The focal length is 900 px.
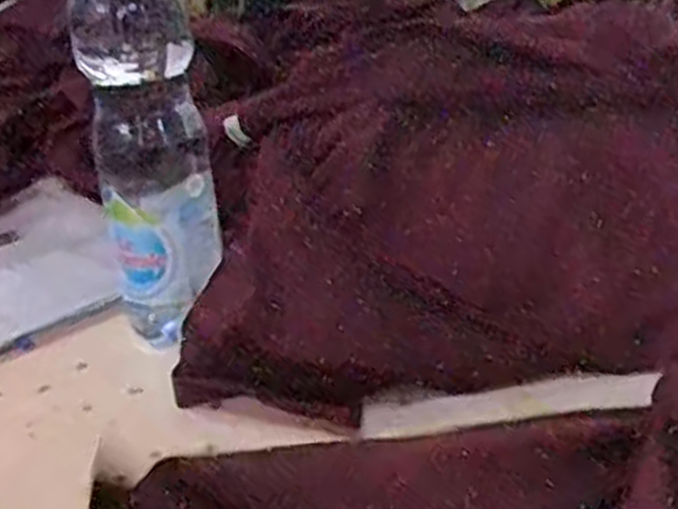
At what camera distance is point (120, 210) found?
0.693m

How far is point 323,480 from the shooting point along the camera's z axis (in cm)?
43.2

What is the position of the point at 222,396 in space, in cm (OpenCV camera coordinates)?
(-8.3, 10.0, 64.5)

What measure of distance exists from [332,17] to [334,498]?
529 millimetres

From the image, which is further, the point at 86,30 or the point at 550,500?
the point at 86,30

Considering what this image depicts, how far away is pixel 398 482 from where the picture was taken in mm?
435

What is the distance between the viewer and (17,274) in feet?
2.728

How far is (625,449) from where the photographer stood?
0.438 metres

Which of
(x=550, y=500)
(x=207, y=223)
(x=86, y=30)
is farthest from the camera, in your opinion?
(x=207, y=223)

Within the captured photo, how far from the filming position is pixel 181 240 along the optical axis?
69.4cm

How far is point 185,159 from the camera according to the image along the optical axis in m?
0.698

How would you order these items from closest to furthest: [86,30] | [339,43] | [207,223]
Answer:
[86,30] < [207,223] < [339,43]

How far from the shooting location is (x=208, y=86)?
83.0 centimetres

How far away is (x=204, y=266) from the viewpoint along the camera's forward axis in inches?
28.08

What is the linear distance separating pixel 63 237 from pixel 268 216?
286 mm

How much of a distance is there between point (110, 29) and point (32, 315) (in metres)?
0.355

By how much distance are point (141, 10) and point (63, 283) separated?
0.329 metres

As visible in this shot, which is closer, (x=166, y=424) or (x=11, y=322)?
(x=166, y=424)

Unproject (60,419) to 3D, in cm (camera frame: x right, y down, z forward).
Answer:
(-19.8, 11.7, 64.9)

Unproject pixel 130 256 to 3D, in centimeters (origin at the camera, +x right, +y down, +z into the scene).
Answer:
(-15.9, 0.1, 69.3)

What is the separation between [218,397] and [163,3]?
0.947 feet

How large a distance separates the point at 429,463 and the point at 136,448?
0.264 m

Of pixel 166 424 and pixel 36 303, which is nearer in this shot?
pixel 166 424
